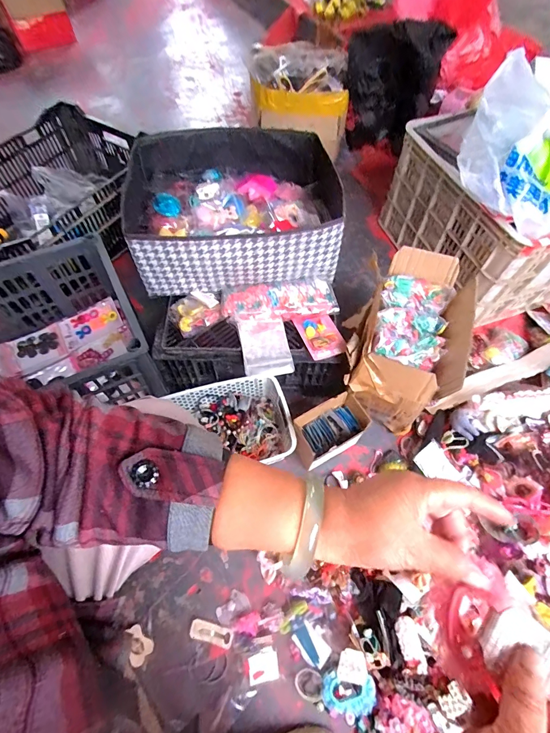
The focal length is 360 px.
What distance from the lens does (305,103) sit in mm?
1141

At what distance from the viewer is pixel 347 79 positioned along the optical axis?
3.878 feet

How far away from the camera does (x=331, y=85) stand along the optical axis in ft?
3.601

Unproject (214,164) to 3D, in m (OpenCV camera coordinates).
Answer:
(-0.144, -0.479, 0.854)

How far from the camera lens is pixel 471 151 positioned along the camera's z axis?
2.524 feet

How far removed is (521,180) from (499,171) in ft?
0.145

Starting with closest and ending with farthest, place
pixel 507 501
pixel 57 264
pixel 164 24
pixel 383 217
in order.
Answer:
pixel 507 501
pixel 57 264
pixel 383 217
pixel 164 24

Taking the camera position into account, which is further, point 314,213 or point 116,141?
point 116,141

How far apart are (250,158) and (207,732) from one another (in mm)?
1130

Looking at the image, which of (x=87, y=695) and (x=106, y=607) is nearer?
(x=87, y=695)

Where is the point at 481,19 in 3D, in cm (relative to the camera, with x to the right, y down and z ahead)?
(64.8, -108.8, 112.7)

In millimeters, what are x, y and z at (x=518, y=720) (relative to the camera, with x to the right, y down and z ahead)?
(142, 207, 210)

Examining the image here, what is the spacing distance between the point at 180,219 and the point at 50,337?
0.435 metres

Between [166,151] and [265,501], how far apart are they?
840 mm

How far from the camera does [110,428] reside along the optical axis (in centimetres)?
26.6

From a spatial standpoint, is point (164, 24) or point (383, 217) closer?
point (383, 217)

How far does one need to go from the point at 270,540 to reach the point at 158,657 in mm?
580

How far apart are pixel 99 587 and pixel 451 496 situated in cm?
33.9

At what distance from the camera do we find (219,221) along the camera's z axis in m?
0.747

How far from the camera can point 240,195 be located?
82.2 cm

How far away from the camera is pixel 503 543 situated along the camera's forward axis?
0.683 m

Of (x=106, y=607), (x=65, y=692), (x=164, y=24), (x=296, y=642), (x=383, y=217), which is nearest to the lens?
(x=65, y=692)

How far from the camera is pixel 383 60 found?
114.3 centimetres
